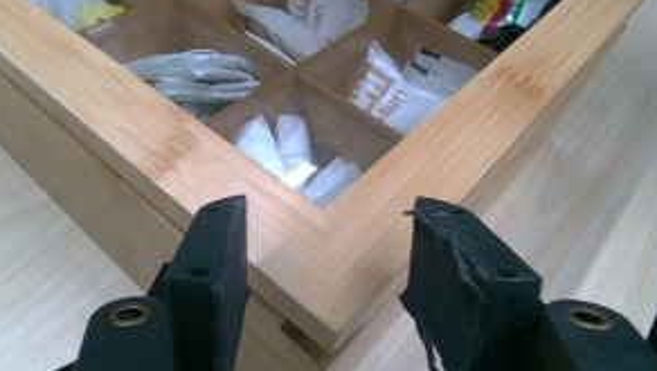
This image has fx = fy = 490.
In this image, the depth of pixel (199, 196) is roughly twelve centimetres.
Depth-wise, of pixel (129, 347) and pixel (381, 165), the nearer is pixel (129, 347).
The depth of pixel (617, 111) is thirty-three centimetres.
Measured in 3D, the distance from pixel (617, 111) to pixel (129, 347) is thirty-five centimetres.
Pixel (644, 154) lies at roughly thirty centimetres from the camera.
In this photo, of pixel (392, 14) and pixel (235, 88), the more distant one is pixel (392, 14).
